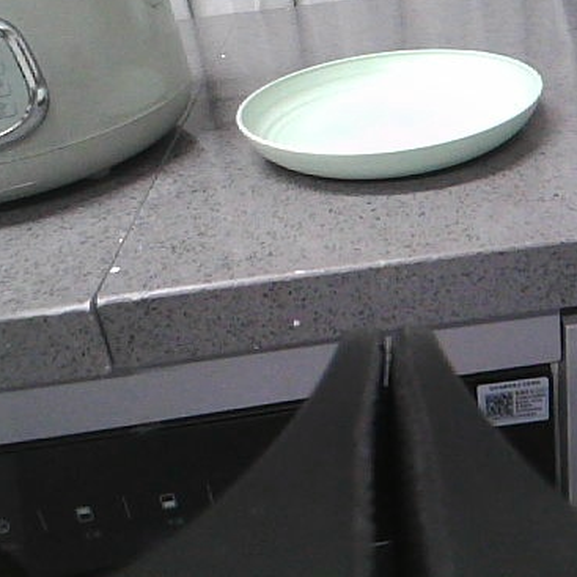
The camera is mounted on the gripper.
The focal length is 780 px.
- how much left or right till im lined up with the green plate at (392, 113)
- 7 mm right
- Tool tip moves 190 mm along its heading. Still short of the green plate at (392, 113) afterwards?
A: No B: Yes
- B
